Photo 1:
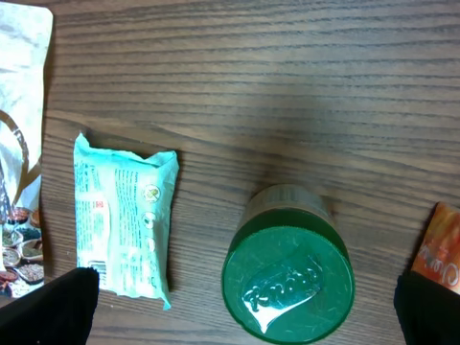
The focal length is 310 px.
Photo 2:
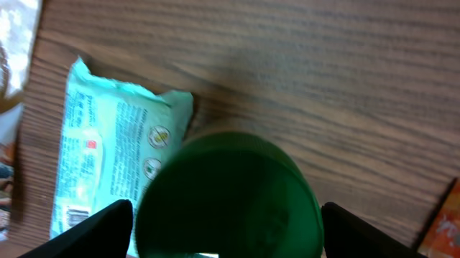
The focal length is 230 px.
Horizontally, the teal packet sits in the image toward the left.
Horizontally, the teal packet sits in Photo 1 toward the left.
